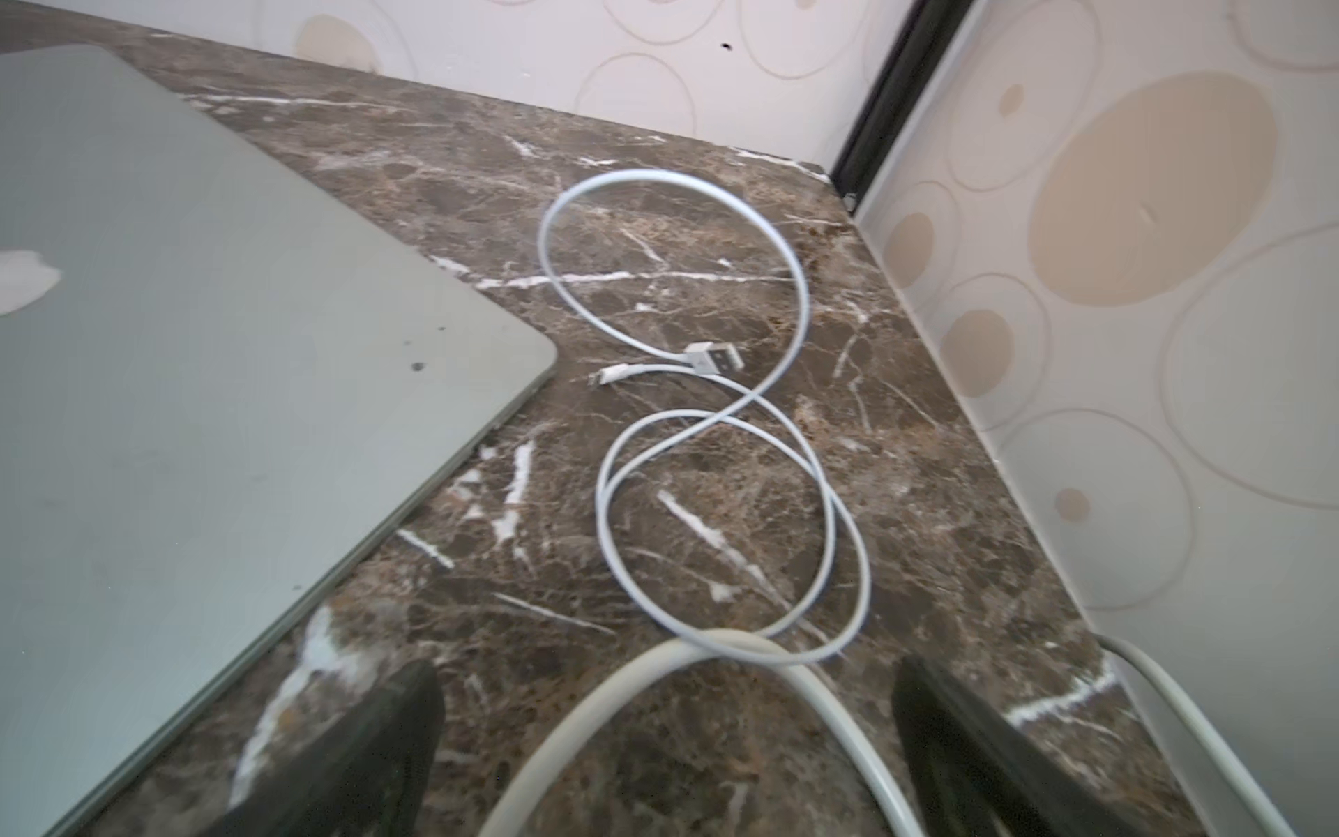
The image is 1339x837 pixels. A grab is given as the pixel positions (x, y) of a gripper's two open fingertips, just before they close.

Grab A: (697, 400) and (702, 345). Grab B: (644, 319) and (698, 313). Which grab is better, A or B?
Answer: A

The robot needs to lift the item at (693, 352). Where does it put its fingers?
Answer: [[649, 356], [746, 379]]

